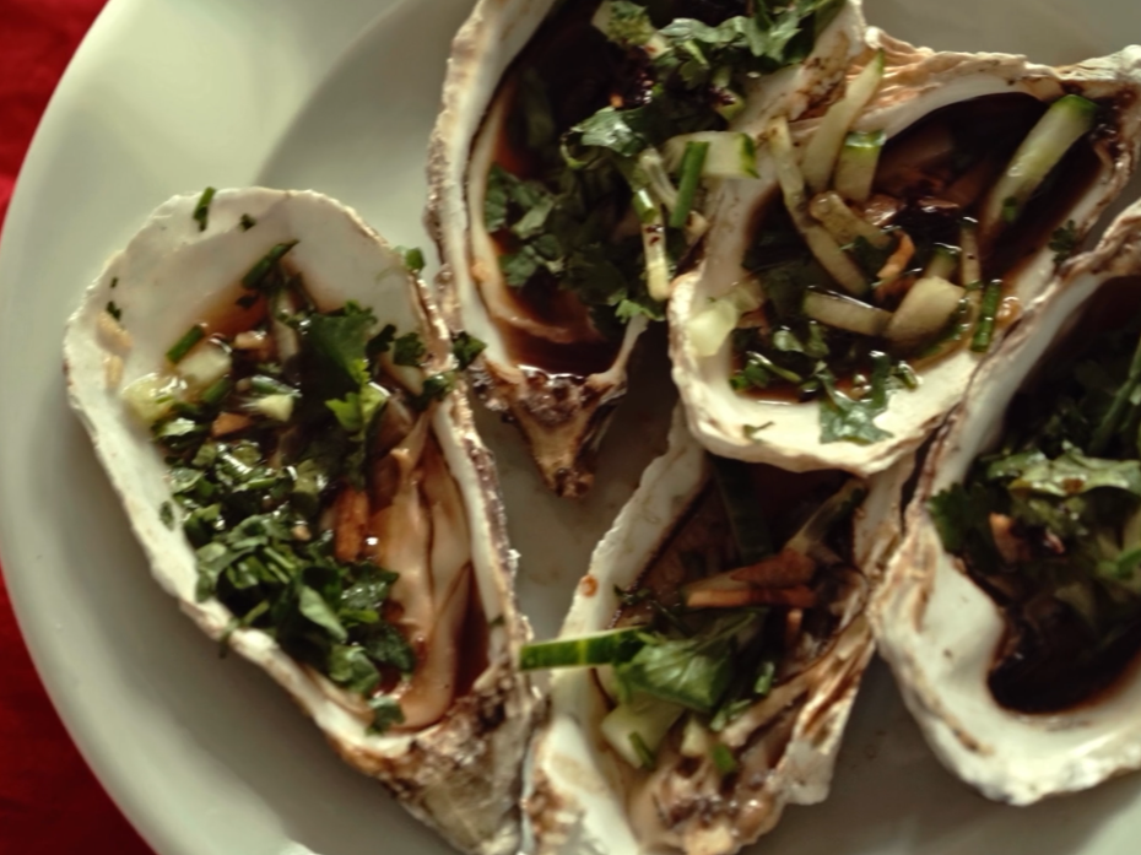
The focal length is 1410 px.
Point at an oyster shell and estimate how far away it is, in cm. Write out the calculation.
Location: (334, 275)
Opposite edges: (158, 209), (513, 851)
Apparent size = √((513 - 158)² + (851 - 209)²) = 734 px
Actual size ≈ 9.9 cm
Distance = focal length × actual size / apparent size = 1410 × 9.9 / 734 = 19.0 cm
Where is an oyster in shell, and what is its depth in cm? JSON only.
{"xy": [314, 515], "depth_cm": 19.3}
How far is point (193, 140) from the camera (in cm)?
20.1
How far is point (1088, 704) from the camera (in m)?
0.179
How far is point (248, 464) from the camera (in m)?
0.194
